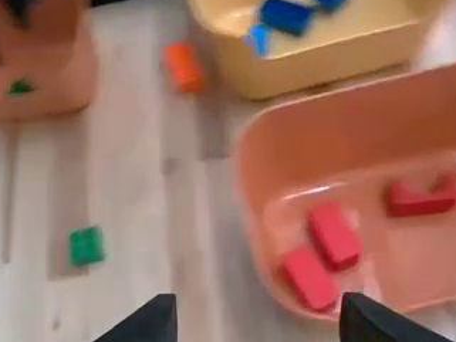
The correct sideways move for the gripper to line up with the red block at pixel [307, 274] is to the right.
Horizontal move in the image needed to bring the green block at pixel [85, 240] to the red block at pixel [307, 274]: right.
